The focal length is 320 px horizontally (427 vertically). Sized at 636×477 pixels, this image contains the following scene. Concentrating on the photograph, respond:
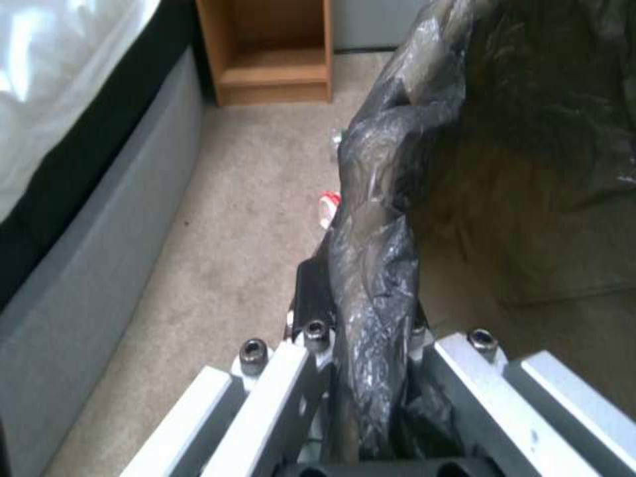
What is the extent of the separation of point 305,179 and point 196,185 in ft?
1.048

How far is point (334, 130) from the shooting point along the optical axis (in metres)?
1.049

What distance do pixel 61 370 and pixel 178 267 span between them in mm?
291

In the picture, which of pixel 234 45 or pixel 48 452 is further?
pixel 234 45

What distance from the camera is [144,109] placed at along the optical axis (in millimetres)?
763

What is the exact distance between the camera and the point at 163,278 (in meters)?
0.781

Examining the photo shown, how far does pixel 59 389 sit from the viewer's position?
54.3 centimetres

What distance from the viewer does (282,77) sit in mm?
1151

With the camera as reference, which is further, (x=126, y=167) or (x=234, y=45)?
(x=234, y=45)

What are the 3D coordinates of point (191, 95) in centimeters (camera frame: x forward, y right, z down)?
(95.4, -36.7, -32.1)

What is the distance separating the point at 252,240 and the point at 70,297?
0.382m

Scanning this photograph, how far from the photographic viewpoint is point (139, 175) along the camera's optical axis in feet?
2.346

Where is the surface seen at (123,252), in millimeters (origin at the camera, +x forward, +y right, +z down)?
(679, -402, 16)

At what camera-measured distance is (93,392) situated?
63.0cm

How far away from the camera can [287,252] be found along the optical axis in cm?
80.0

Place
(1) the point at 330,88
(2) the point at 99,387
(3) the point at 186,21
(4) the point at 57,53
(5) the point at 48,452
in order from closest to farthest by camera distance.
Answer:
(4) the point at 57,53 → (5) the point at 48,452 → (2) the point at 99,387 → (3) the point at 186,21 → (1) the point at 330,88

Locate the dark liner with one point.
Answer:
[377, 265]

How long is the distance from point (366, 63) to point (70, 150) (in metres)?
1.054
